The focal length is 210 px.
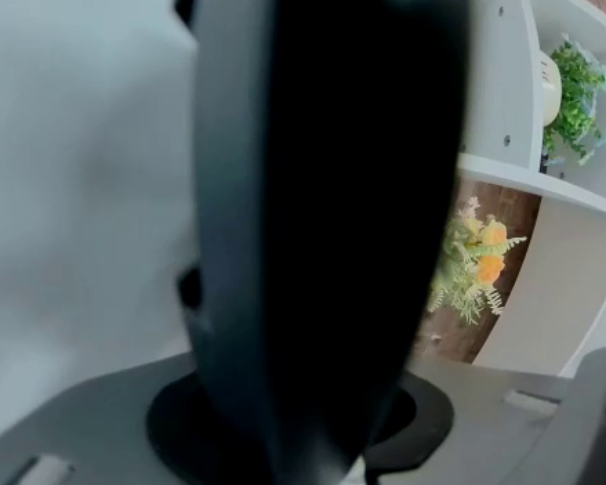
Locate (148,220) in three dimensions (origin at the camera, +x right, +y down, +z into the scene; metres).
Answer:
(-0.060, -0.008, 0.070)

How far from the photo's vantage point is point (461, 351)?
56.8 centimetres

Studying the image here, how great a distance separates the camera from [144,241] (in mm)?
70

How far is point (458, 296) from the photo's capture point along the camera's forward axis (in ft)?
0.812

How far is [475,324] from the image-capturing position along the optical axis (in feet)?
1.721

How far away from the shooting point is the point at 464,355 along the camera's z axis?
0.569 meters

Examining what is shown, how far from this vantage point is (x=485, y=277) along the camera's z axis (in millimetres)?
209

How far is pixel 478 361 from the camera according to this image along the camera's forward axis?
463 millimetres

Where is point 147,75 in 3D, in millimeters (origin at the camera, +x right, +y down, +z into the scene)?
(-57, -60, 52)

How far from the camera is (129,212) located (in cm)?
6.2

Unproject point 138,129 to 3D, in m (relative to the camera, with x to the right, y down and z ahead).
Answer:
(-0.059, -0.040, 0.057)

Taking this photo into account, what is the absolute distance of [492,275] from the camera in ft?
0.674
